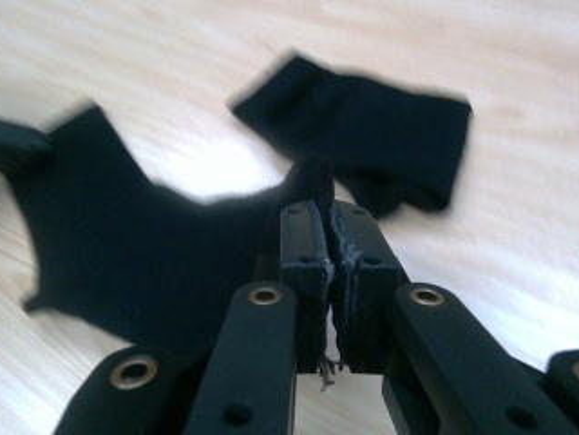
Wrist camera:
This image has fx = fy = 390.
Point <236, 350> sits 0.059 m from the camera.
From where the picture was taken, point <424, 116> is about 0.230 m away.
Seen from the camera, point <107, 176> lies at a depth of 0.239 m.
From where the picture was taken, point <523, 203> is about 0.208 m away.
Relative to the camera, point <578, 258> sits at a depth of 0.191 m.
